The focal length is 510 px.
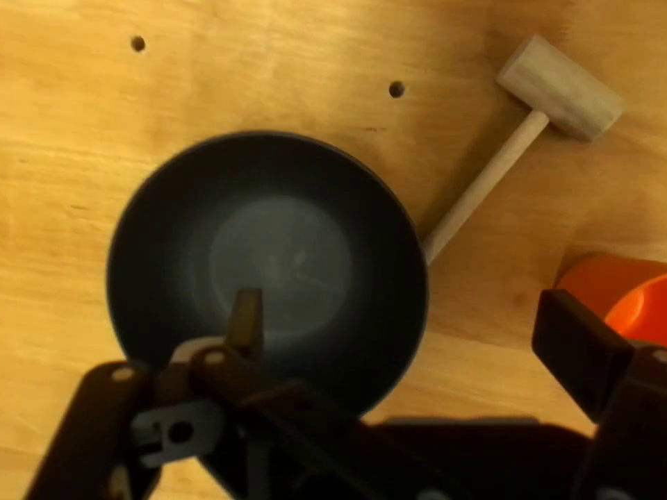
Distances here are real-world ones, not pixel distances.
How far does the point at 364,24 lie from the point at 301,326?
19.2cm

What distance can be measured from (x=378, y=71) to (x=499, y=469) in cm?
26.7

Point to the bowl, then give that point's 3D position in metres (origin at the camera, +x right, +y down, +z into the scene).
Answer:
(276, 235), at (-0.037, -0.009, 0.327)

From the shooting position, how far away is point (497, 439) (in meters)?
0.093

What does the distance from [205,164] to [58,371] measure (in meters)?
0.208

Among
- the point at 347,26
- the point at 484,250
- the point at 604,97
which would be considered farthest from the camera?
the point at 484,250

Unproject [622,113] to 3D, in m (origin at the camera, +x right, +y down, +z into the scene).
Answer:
(0.168, -0.080, 0.307)

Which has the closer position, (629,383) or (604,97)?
(629,383)

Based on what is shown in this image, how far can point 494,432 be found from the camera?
96 millimetres

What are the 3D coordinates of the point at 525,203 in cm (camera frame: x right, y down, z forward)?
(11.8, -2.8, 32.1)

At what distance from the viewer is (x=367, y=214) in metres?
0.298

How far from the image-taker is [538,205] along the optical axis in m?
0.321

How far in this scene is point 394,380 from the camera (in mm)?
279

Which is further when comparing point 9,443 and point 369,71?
point 9,443

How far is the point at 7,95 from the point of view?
1.066 feet

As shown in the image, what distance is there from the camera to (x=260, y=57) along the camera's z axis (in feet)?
1.023

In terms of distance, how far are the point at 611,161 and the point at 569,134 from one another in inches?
1.40

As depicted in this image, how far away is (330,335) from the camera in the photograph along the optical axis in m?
0.331
